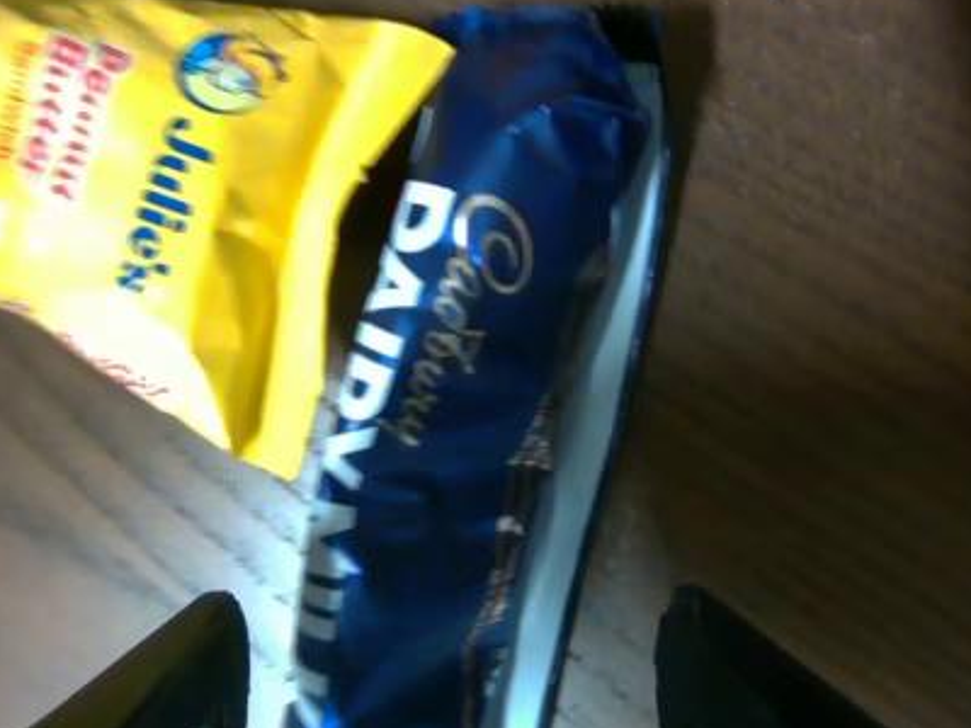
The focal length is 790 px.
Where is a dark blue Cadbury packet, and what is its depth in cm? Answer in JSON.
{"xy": [530, 144], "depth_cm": 9.4}
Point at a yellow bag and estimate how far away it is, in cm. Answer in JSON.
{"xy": [98, 146], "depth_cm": 10.5}
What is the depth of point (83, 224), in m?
0.11
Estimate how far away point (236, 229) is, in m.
0.11
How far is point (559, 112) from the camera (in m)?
0.10
